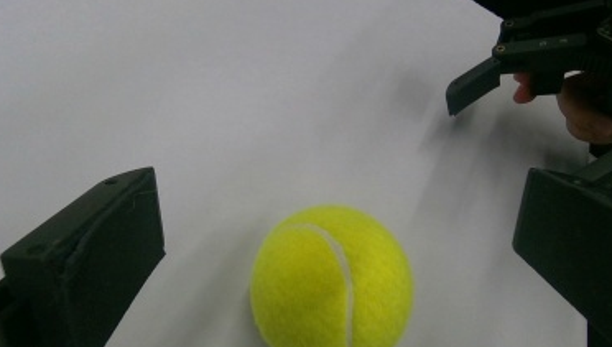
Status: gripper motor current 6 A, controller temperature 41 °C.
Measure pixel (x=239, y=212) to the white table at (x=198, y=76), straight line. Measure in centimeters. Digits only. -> 9.6
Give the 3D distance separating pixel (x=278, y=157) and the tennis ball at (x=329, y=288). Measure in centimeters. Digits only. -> 11.0
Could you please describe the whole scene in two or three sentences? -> A bright yellow-green tennis ball rests on a plain white surface between two dark gripper jaws at the left and right edges. In the top right corner, part of another dark mechanical gripper is visible with some fingers beside it. Soft shadows fall across the surface.
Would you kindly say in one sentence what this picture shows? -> The picture shows a tennis ball on a white surface between dark gripper jaws, with another dark gripper and part of a hand at the top right.
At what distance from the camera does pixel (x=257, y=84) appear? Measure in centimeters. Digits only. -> 23.8
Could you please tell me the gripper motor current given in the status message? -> It is 6 A.
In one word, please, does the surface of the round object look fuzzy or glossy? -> Fuzzy
